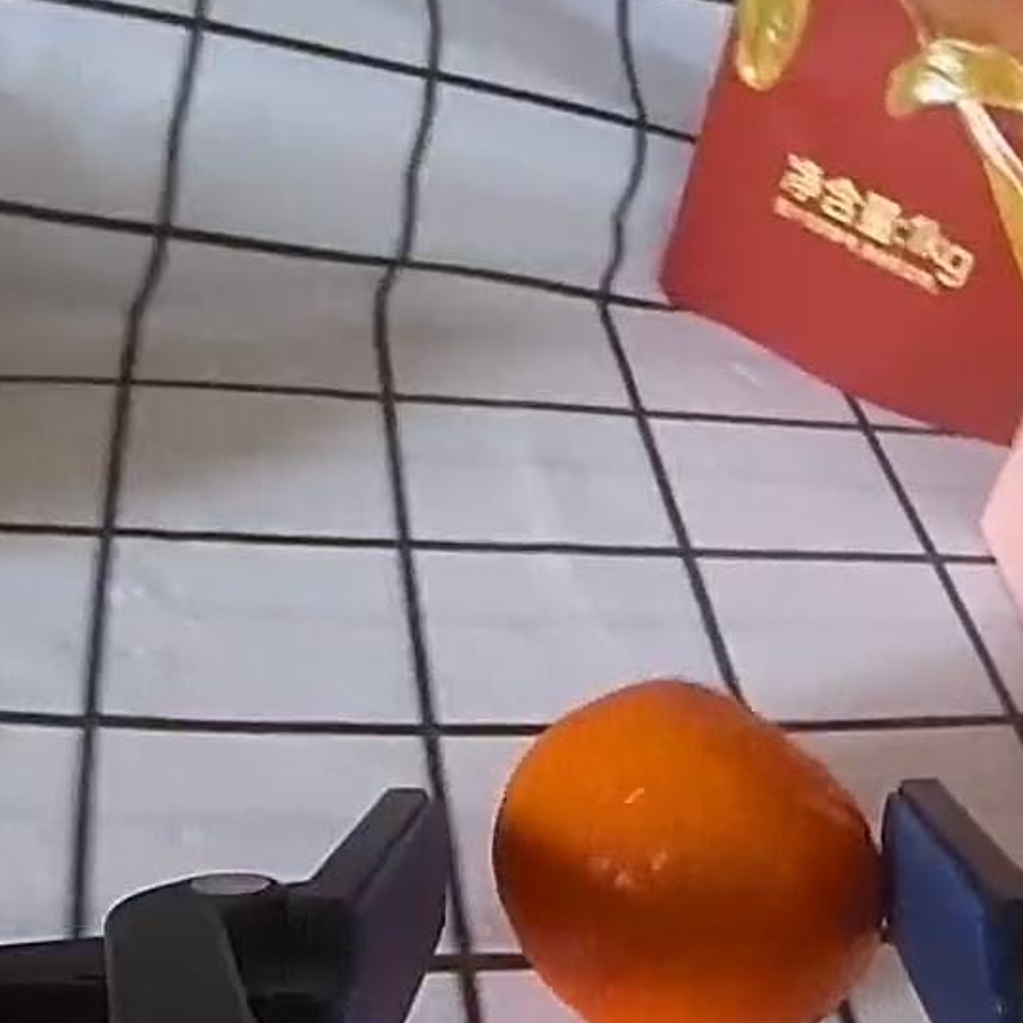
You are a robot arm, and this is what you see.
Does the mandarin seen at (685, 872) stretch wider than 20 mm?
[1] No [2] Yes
[2]
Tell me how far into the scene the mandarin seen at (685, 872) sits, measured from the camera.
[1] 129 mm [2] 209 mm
[1]
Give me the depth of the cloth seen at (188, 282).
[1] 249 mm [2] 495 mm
[1]
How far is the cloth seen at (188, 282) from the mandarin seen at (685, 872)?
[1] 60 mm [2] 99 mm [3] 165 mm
[3]
